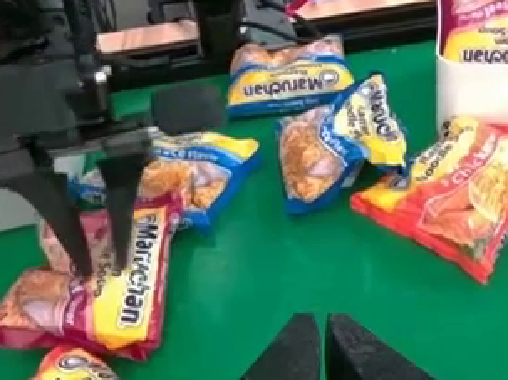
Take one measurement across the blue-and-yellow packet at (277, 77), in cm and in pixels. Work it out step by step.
Actual size ≈ 11.8 cm
Edges: (231, 82), (349, 70)
Size in pixels = √((349 - 231)² + (82 - 70)²) = 119 px
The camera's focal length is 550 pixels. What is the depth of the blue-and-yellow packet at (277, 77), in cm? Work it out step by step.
Depth = focal length × actual size / size in pixels = 550 × 11.8 / 119 = 54.5 cm
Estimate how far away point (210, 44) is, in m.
0.619
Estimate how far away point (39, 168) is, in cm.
31.5
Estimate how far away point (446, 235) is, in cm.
37.9
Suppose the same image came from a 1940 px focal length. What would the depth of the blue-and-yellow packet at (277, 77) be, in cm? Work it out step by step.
Depth = focal length × actual size / size in pixels = 1940 × 11.8 / 119 = 192.4 cm
